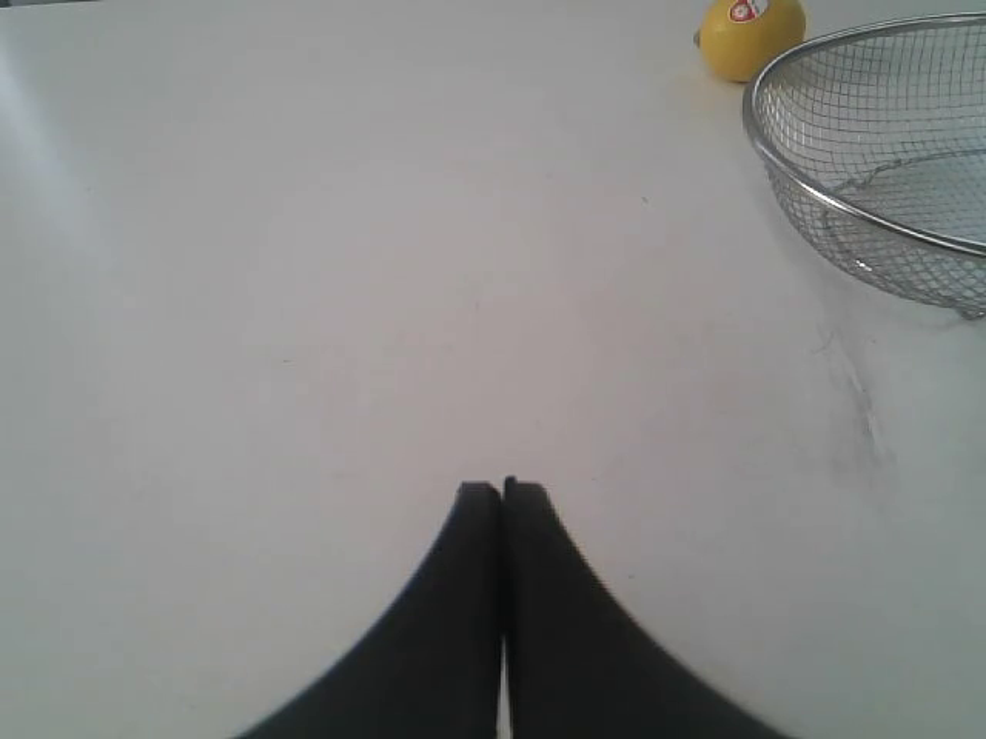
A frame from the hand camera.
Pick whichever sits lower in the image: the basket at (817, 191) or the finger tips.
the finger tips

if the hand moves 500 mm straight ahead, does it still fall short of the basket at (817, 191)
no

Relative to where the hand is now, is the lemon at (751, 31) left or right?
right

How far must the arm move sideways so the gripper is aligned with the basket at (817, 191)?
127 mm right

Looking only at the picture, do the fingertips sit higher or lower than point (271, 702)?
higher

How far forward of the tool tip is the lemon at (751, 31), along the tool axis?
387 mm

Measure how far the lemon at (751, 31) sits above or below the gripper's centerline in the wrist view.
82 mm up

